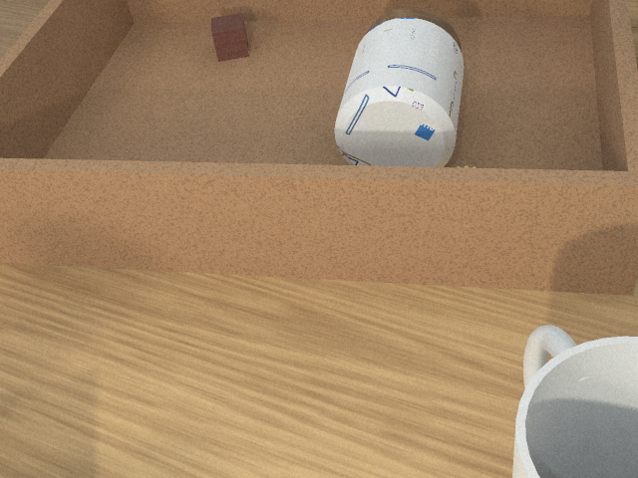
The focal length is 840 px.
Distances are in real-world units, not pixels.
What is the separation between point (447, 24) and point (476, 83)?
0.07 m

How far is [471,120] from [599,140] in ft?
0.28

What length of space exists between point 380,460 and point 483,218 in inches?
5.14

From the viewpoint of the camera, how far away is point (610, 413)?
320mm

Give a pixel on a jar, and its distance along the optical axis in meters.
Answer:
[403, 93], 0.476 meters

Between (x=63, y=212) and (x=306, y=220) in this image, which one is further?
(x=63, y=212)

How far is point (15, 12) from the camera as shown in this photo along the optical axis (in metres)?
2.26

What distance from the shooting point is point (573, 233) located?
16.51 inches

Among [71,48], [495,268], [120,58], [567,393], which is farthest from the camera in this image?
[120,58]

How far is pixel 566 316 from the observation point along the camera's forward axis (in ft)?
1.43

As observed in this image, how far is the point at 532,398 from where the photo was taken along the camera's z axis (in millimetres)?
283

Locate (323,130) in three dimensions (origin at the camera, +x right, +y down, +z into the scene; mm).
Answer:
(3, -74, 577)

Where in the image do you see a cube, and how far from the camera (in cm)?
(229, 37), 64.9 cm

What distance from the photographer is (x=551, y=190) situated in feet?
1.32

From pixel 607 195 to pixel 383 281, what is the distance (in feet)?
0.43

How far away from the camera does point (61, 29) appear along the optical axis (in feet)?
2.01

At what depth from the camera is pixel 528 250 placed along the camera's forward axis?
0.43m

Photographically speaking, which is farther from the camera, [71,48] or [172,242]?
[71,48]

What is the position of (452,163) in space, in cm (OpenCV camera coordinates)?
(8.5, -4.8, 53.4)

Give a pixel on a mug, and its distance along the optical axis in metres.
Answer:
(577, 407), 0.315 metres
